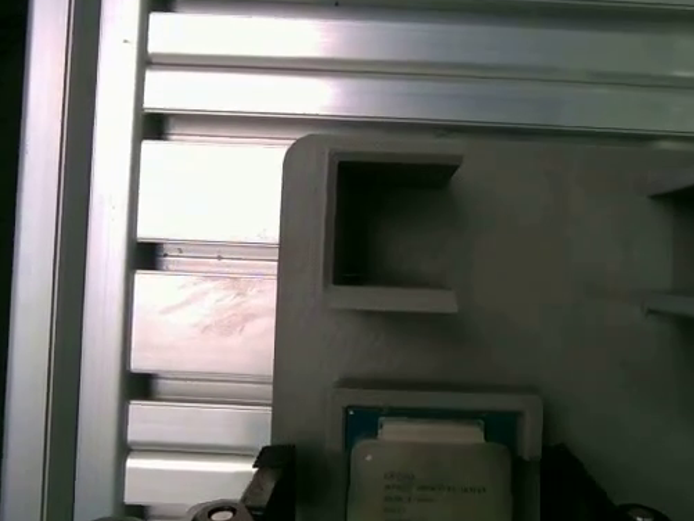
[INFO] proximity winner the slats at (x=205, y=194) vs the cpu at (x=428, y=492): the cpu
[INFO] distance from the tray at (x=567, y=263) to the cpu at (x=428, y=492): 7.4 cm
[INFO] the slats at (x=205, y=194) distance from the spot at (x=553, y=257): 10.6 cm
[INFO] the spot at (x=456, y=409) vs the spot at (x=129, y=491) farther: the spot at (x=129, y=491)
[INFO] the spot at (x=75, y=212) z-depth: 17.4 cm
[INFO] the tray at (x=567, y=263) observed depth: 15.7 cm
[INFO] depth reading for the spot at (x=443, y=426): 14.6 cm
